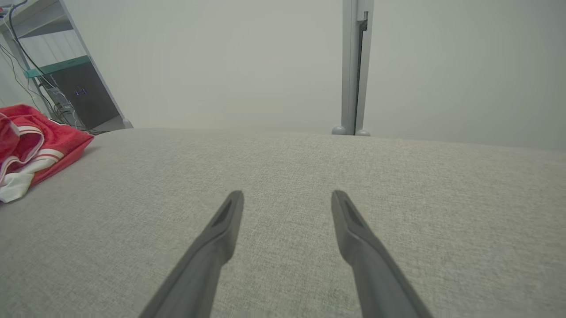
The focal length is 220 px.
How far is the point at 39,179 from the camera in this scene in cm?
31.2

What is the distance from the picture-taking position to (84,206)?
24.0 cm

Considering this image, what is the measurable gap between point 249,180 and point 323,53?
44.6 centimetres

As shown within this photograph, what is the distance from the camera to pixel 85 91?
1729 mm

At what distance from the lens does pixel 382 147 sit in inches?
10.76

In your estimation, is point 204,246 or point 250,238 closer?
point 204,246

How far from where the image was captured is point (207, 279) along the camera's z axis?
2.62 inches

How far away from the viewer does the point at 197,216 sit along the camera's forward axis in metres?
0.20

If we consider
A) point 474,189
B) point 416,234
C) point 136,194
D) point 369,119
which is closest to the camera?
point 416,234

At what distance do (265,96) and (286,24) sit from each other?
196mm

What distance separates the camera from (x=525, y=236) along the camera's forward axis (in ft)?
0.47

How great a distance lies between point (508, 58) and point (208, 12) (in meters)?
0.69

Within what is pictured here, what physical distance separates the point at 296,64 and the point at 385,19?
0.22m

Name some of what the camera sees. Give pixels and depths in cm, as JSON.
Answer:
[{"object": "garment", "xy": [39, 141], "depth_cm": 32.5}, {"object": "upright grey post", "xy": [356, 66], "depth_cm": 52.4}, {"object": "counter", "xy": [283, 155], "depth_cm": 27.9}]

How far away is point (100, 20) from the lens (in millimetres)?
721

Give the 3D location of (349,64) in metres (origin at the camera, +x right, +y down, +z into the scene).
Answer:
(0.161, -0.273, 0.527)

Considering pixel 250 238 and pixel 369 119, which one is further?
pixel 369 119

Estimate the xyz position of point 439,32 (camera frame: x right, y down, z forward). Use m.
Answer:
(0.306, -0.283, 0.413)
